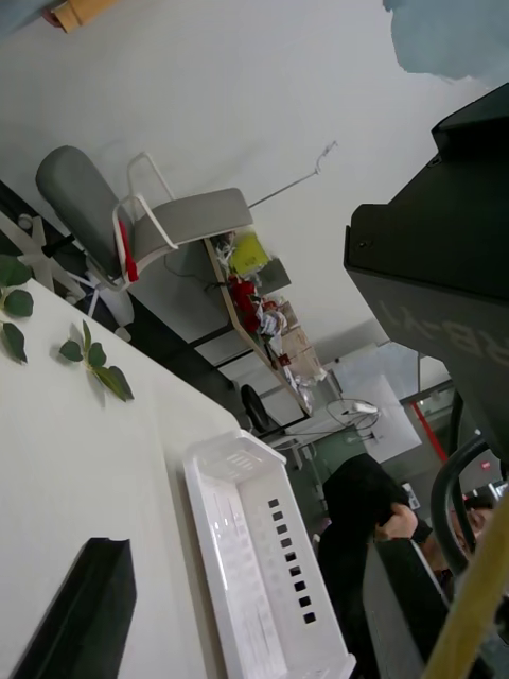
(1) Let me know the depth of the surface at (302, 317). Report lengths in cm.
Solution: 348 cm.
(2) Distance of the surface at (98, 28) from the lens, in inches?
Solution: 61 in.
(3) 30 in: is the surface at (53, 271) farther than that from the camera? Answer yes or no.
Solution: Yes.
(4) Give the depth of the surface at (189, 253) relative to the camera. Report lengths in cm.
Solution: 261 cm.
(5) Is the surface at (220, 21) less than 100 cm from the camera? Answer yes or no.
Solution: No.
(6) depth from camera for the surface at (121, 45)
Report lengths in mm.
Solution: 1609 mm.
